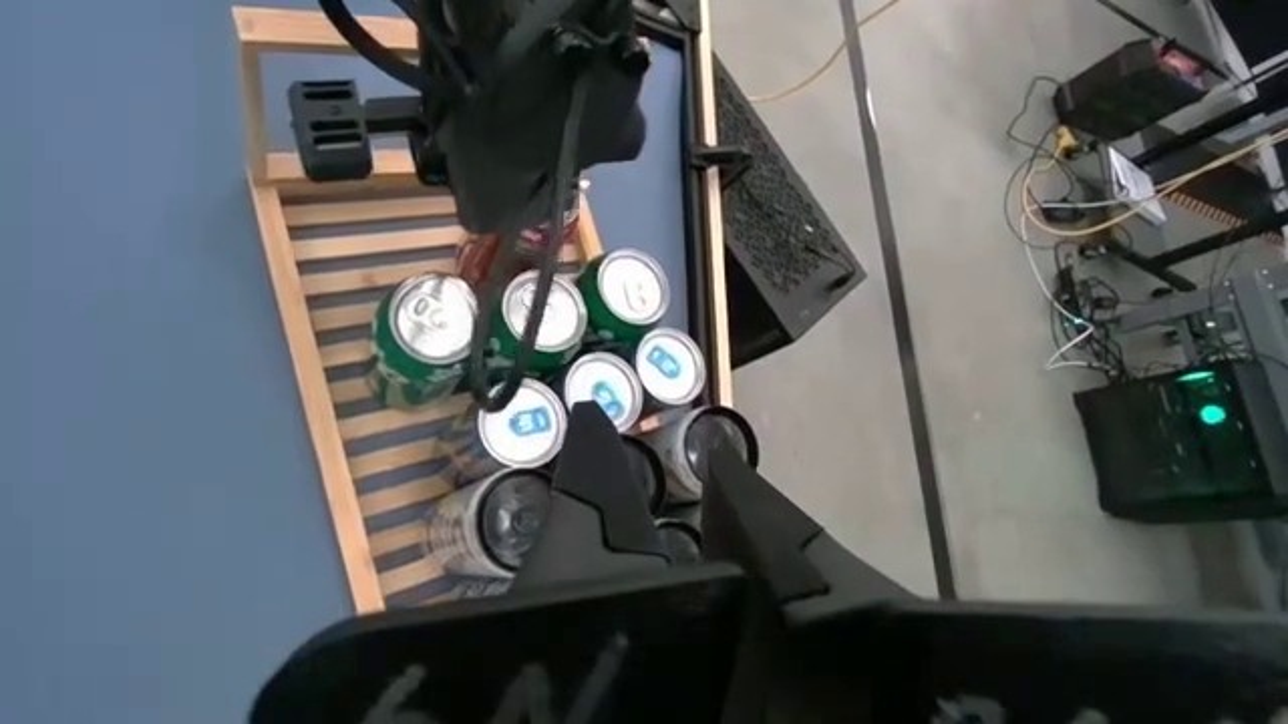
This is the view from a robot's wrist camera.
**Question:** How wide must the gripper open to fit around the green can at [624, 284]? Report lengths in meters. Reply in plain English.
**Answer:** The span of the green can at [624, 284] from edge to edge is 0.059 m.

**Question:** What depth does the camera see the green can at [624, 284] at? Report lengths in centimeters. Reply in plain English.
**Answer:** The green can at [624, 284] has a depth from the camera of 44.3 cm.

